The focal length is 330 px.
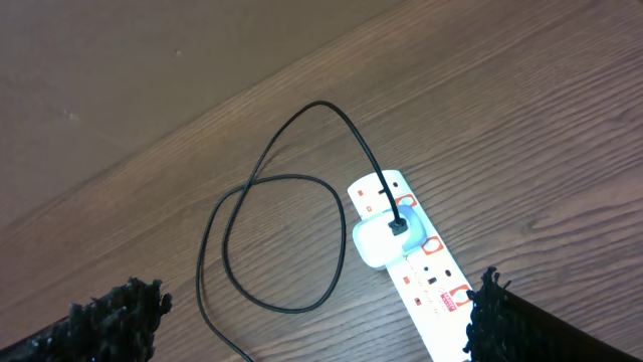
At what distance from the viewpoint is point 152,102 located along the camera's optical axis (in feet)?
1.68

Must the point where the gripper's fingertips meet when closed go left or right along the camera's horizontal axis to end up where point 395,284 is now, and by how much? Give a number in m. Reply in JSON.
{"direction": "right", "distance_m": 0.079}

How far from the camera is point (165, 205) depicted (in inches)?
20.11

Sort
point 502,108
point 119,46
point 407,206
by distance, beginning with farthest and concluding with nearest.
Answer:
point 119,46 > point 502,108 > point 407,206

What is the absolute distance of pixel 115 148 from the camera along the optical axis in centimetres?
56.0

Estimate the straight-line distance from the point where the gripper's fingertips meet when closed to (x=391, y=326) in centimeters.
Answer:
28.8

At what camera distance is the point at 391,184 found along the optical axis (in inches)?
14.89

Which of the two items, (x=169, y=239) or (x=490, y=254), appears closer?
(x=490, y=254)

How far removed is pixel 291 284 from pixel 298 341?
6.4 cm

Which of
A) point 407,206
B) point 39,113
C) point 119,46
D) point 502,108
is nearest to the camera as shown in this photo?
point 407,206

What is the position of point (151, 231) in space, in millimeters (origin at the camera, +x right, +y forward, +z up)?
(-258, 500, -81)

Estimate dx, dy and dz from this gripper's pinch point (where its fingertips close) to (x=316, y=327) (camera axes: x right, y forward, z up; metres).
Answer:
(-0.002, 0.273, -0.132)

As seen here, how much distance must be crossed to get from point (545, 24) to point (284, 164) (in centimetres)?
39.1

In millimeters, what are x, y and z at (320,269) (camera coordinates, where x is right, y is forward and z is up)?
(3, 392, -109)

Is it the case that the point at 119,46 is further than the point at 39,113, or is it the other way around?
the point at 39,113

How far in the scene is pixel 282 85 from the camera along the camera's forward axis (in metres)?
0.53

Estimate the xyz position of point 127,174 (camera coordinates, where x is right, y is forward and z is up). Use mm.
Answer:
(-336, 568, 9)

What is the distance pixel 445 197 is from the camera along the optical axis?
1.240ft

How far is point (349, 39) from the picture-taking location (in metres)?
0.52

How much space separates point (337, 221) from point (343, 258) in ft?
0.15

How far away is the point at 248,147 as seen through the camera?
1.646 ft

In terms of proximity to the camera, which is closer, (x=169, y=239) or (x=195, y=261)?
(x=195, y=261)

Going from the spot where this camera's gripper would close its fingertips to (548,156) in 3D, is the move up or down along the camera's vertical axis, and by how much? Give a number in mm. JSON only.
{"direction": "up", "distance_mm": 60}

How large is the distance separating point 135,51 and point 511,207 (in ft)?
1.67

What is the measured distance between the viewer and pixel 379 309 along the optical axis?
1.162ft

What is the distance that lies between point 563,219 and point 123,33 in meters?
0.56

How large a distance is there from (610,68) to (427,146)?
221 mm
